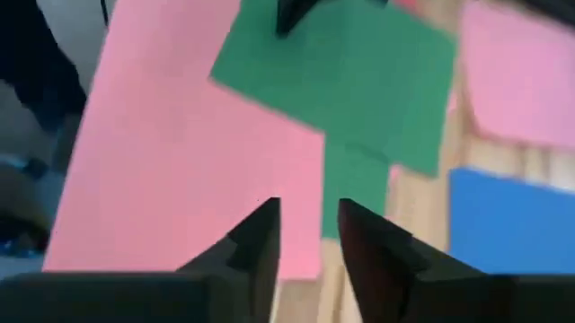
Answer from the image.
Could you tell me how far to the left or right the pink sheet at (186, 153) is from the fingers? No need to be exact. Don't use digits.
eleven centimetres to the left
My hand camera: how far up or down to the thin blue paper sheet at (512, 215) from my aim? No need to be exact. Don't use digits.
fifteen centimetres down
How much more forward travel do the fingers need to be level with the thin blue paper sheet at (512, 215)? No need to be exact. Don't use digits.
twenty-five centimetres
